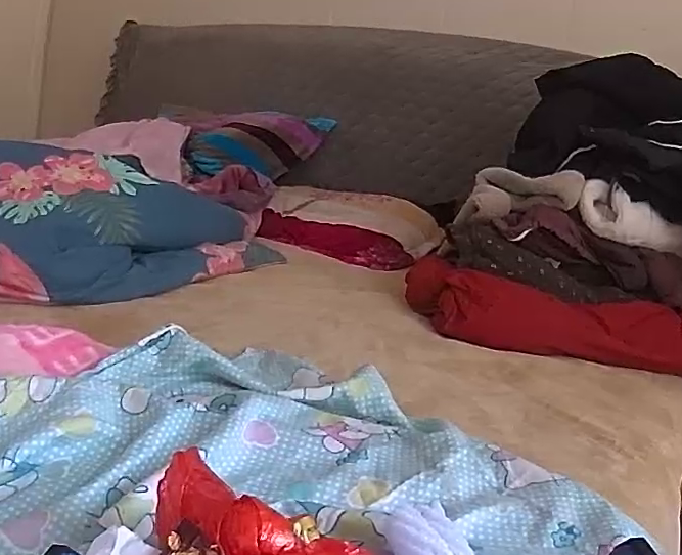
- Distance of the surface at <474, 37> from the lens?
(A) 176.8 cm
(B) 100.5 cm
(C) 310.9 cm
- (A) 176.8 cm
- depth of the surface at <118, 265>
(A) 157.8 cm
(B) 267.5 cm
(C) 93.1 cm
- (C) 93.1 cm
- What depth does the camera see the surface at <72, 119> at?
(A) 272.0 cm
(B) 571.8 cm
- (A) 272.0 cm
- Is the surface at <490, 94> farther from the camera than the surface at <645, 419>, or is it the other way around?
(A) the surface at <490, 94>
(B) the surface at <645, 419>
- (A) the surface at <490, 94>
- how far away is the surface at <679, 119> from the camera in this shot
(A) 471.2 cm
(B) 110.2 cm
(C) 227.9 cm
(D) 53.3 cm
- (B) 110.2 cm
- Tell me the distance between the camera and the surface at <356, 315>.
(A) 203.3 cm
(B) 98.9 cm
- (B) 98.9 cm
